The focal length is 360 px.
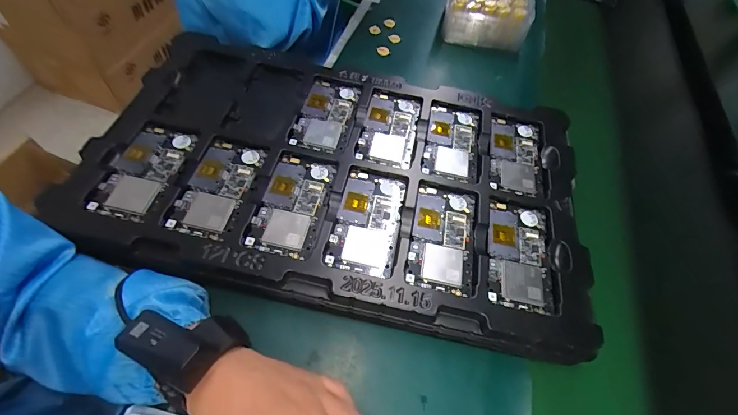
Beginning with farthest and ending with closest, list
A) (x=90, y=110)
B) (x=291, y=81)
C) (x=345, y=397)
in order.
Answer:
(x=90, y=110) → (x=291, y=81) → (x=345, y=397)

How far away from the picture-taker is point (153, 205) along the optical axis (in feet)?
1.230

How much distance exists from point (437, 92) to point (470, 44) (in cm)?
19.5

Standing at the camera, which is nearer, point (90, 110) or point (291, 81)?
point (291, 81)

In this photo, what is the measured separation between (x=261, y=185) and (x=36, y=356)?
23.6cm

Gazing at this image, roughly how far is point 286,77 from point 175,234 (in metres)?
0.263

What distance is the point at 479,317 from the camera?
0.338 metres

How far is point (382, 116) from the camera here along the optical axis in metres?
0.466

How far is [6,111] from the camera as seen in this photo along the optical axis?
1.264 meters

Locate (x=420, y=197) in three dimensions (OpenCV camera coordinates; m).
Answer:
(0.059, -0.011, 0.407)

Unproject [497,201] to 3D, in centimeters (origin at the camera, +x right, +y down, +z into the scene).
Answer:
(15.1, -0.8, 41.8)

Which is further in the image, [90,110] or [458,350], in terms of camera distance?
[90,110]

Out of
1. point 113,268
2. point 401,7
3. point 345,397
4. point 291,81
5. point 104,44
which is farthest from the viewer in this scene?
point 104,44

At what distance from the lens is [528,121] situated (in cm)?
48.9

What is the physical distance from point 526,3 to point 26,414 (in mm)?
889

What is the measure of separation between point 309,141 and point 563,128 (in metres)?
0.336

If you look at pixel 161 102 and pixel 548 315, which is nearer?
pixel 548 315

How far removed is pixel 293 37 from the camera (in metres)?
0.552

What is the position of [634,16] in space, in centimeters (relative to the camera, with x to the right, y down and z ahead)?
(59.7, -43.0, 80.3)

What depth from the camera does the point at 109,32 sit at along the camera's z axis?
113.2 cm

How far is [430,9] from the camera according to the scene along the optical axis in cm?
68.7

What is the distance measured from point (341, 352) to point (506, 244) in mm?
207

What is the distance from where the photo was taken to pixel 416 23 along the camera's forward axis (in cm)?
66.4
